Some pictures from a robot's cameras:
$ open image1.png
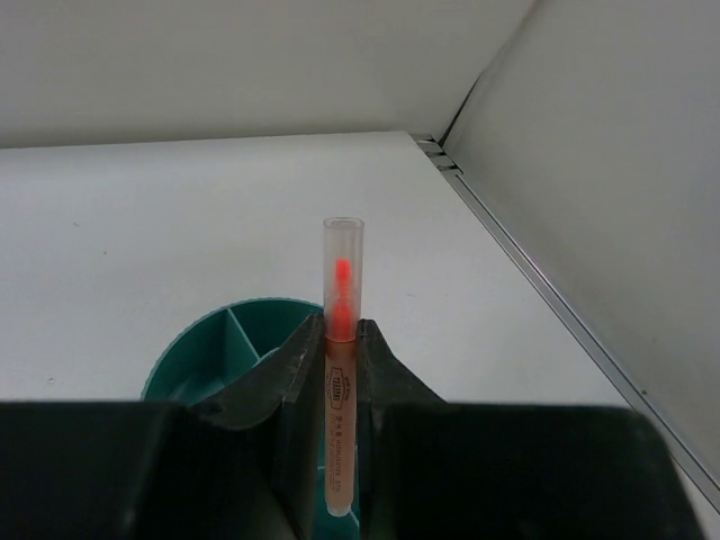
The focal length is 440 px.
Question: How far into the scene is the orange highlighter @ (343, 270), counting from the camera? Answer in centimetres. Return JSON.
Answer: {"result_cm": 13.3}

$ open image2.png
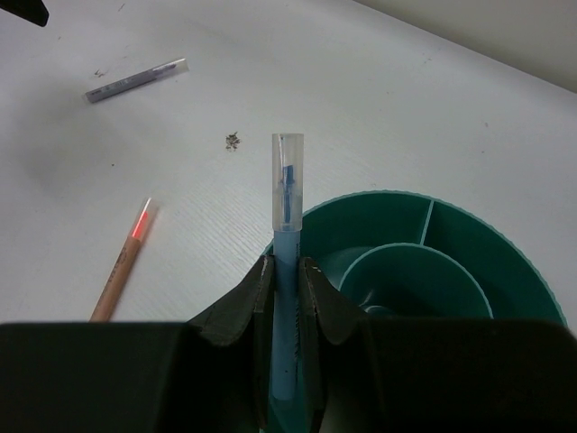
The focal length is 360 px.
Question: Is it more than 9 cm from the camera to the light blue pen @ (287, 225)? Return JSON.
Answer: {"result": true}

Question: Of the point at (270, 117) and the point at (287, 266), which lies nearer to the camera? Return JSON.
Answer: {"result": "point at (287, 266)"}

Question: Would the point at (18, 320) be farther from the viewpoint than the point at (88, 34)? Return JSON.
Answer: {"result": false}

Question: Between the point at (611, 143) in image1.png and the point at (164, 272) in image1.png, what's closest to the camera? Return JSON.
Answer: {"result": "point at (164, 272) in image1.png"}

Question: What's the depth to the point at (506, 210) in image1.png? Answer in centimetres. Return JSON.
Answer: {"result_cm": 66.3}

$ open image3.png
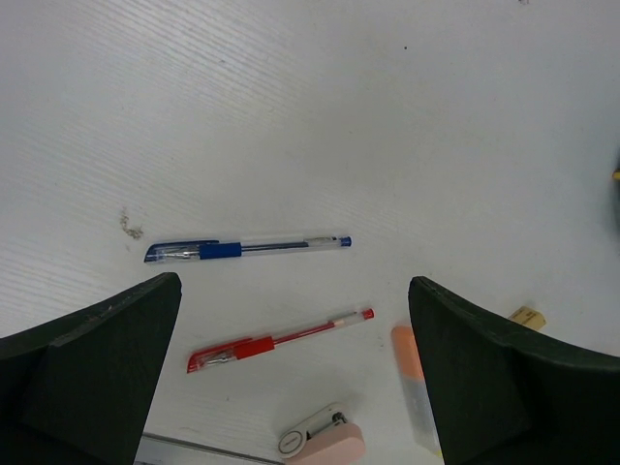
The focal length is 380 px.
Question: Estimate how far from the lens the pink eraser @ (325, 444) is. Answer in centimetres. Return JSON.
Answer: {"result_cm": 28.2}

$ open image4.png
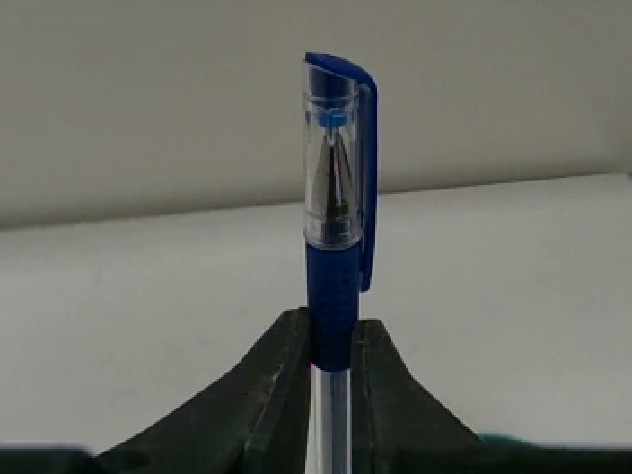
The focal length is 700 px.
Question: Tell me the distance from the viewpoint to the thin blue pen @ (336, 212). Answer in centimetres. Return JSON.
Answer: {"result_cm": 12.4}

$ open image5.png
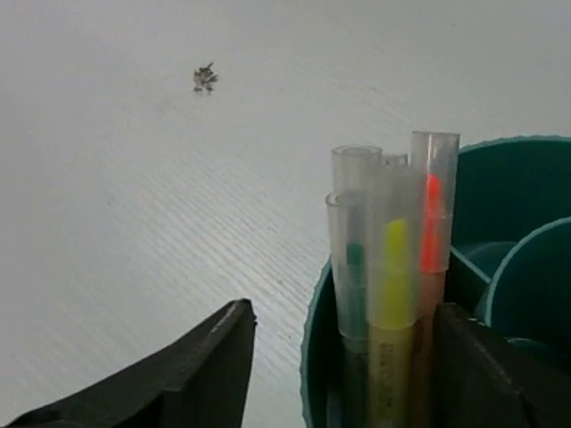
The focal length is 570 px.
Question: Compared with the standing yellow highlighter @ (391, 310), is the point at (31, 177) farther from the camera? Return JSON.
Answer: {"result": true}

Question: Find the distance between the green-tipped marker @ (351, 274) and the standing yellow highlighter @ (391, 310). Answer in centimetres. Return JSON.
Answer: {"result_cm": 1.4}

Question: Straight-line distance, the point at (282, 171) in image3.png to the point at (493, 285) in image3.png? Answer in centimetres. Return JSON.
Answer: {"result_cm": 21.5}

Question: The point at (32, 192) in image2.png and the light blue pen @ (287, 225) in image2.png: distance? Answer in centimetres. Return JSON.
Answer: {"result_cm": 30.2}

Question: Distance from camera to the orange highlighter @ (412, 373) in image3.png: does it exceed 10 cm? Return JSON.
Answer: {"result": true}

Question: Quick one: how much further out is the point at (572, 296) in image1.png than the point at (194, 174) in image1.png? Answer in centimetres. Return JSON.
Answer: {"result_cm": 19.6}

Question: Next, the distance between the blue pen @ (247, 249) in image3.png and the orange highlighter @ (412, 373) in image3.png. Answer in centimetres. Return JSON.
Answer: {"result_cm": 17.5}

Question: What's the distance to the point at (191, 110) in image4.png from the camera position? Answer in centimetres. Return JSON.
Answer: {"result_cm": 46.5}

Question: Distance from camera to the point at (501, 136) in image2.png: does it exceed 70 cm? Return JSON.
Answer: {"result": false}

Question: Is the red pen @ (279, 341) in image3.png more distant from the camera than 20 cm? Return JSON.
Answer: {"result": true}

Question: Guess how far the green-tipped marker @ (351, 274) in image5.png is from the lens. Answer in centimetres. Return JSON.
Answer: {"result_cm": 13.9}

